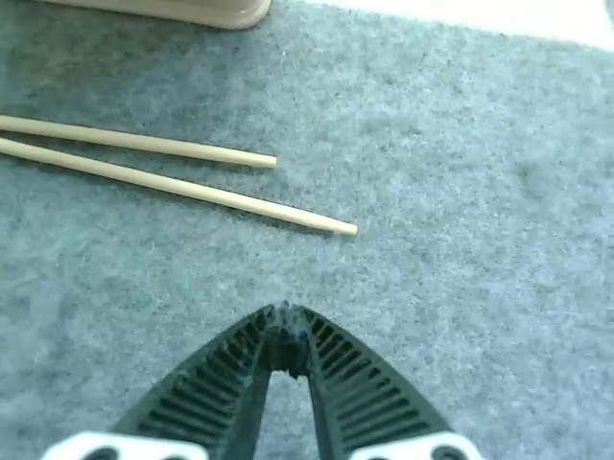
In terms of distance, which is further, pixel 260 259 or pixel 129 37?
pixel 129 37

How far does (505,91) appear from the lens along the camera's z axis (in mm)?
208

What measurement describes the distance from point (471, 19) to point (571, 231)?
119mm

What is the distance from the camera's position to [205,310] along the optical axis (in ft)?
0.517

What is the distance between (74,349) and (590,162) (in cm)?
22.4

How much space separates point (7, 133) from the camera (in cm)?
17.5

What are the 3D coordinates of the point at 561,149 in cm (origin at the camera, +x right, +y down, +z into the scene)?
(11.1, -3.7, 19.8)

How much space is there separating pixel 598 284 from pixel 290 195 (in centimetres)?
13.0

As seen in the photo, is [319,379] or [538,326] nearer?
[319,379]

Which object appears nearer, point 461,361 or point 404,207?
point 461,361

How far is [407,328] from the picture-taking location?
0.533 feet

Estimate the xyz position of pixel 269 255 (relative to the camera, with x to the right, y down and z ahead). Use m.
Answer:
(-0.019, 0.010, 0.167)

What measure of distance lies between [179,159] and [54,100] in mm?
60

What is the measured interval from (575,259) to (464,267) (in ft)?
0.156

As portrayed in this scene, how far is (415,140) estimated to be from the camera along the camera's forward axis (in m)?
0.193

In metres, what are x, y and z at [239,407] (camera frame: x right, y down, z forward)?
(-0.016, 0.036, 0.087)

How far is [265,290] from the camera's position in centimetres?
16.2

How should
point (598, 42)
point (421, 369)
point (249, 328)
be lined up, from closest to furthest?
point (249, 328) < point (421, 369) < point (598, 42)

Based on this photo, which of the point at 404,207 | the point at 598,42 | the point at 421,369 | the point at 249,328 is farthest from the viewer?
the point at 598,42

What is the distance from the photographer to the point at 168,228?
6.58 inches

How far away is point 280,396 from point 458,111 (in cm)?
14.6

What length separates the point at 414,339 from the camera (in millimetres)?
161

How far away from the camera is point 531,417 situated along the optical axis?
155 mm
